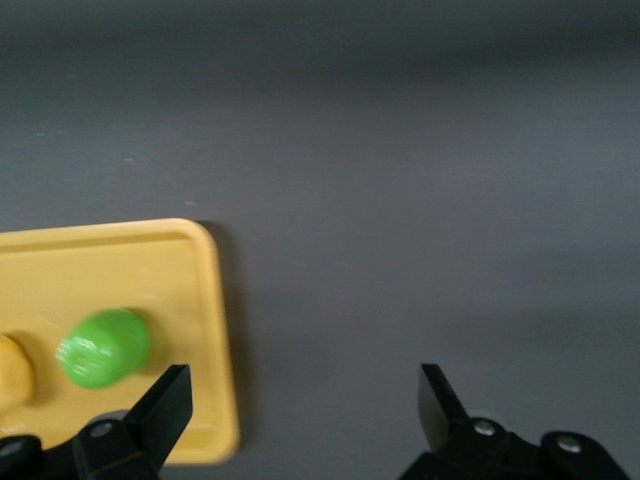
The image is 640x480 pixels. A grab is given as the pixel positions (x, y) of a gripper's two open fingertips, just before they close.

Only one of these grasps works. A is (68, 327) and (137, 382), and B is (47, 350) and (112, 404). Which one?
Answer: A

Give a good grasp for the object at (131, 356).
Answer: [[81, 311], [126, 387]]

